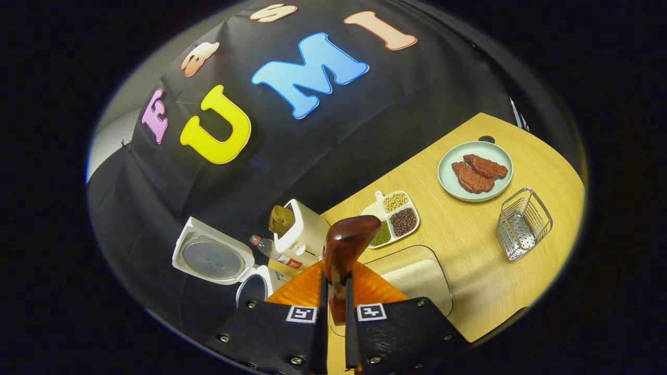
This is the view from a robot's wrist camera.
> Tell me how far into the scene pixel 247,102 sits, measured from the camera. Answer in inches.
17.8
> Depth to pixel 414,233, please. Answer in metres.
0.349
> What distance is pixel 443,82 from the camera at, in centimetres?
40.3
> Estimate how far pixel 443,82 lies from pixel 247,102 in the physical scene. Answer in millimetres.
739
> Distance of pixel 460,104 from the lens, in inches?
17.4
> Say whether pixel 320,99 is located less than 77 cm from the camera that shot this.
yes
